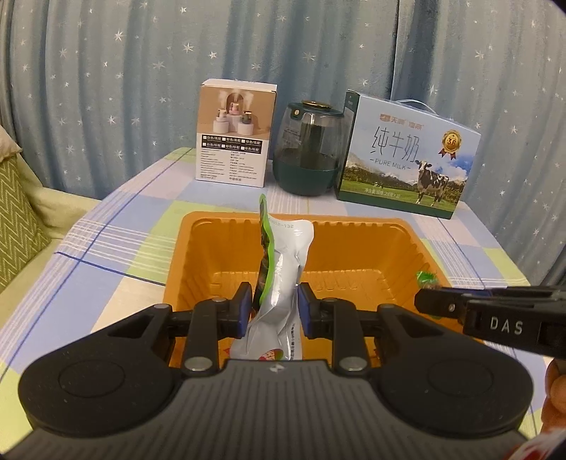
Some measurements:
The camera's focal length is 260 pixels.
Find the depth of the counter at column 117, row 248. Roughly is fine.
30 cm

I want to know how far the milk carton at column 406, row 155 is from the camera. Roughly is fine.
43 cm

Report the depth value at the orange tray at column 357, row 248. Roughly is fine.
31 cm

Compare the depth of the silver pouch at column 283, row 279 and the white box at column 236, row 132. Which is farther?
the white box

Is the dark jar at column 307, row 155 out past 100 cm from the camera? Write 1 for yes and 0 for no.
0

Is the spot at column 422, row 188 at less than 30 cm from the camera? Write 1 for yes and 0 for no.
0

